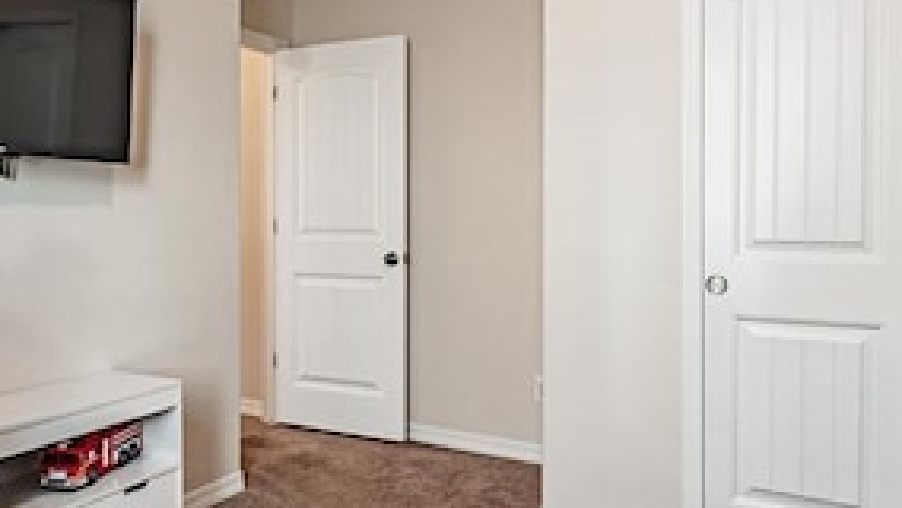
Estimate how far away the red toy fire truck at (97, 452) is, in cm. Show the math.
Opposite edges: (38, 476), (144, 441)
Actual span ≈ 31.7 cm
Span in the image = √((144 − 38)² + (476 − 441)²) = 112 px
Focal length ≈ 820 px
Distance = focal length × actual span ÷ span in the image = 820 × 31.7 ÷ 112 = 232.1 cm
